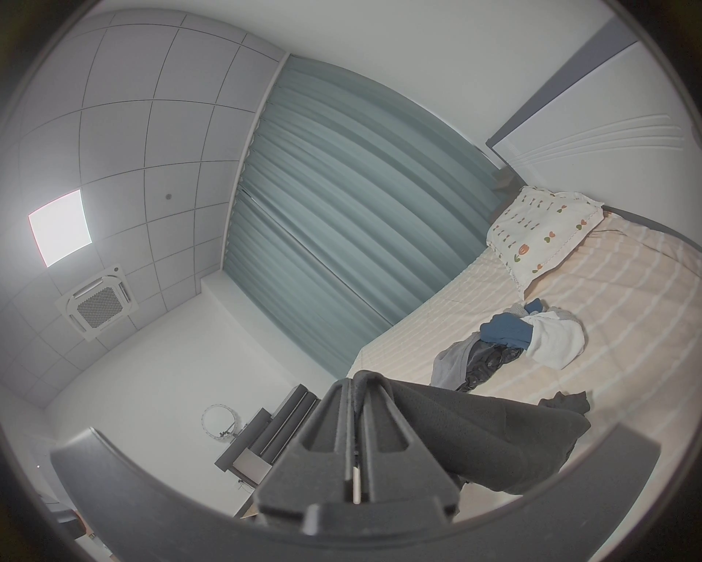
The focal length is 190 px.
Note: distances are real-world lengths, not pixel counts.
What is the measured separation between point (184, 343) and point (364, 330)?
9.324 feet

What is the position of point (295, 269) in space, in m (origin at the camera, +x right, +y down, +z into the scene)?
(-0.663, -0.153, 2.266)

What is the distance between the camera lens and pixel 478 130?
0.76 metres

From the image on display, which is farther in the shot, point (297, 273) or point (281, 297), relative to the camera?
point (281, 297)

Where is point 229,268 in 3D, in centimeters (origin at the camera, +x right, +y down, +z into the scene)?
(-210.5, -23.1, 296.8)

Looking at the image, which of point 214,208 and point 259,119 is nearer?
point 259,119

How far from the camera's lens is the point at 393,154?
1319 millimetres

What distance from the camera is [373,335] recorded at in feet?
7.21

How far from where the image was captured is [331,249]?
6.362 ft

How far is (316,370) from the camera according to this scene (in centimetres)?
290.2

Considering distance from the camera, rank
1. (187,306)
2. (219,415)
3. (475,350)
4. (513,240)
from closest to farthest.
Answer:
(475,350), (513,240), (219,415), (187,306)

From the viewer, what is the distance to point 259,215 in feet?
7.08

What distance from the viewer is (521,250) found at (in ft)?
1.85

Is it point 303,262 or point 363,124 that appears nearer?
point 363,124

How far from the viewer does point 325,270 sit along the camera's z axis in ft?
6.84

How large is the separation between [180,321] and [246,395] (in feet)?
5.39

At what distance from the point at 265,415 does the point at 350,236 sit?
8.210 feet

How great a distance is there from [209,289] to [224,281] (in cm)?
30.6

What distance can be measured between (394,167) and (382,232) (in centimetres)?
55.7

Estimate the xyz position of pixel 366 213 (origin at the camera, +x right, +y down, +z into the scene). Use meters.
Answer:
(0.145, -0.603, 1.623)

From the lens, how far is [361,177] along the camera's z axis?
4.921 ft

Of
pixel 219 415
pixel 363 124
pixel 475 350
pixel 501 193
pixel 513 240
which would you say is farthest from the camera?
pixel 219 415

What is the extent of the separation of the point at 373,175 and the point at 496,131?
99.1cm
